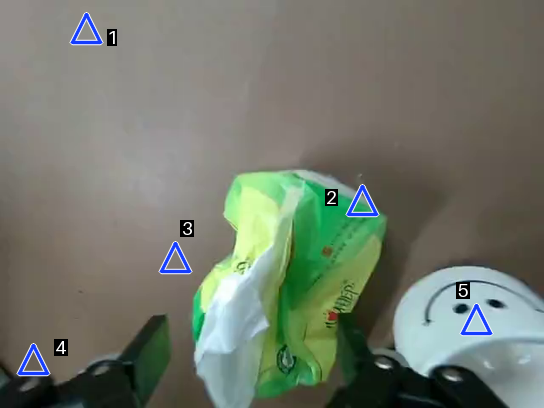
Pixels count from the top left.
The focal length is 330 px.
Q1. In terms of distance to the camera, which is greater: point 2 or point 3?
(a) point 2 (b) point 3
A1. (b) point 3

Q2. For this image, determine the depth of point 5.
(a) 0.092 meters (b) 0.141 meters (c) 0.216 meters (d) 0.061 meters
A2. (b) 0.141 meters

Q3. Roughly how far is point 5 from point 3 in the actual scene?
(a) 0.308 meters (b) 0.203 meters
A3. (b) 0.203 meters

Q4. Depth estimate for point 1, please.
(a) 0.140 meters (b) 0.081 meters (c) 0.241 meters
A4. (c) 0.241 meters

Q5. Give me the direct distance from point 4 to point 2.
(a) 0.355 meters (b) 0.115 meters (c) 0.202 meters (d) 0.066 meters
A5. (a) 0.355 meters

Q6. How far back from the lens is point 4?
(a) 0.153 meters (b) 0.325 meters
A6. (b) 0.325 meters

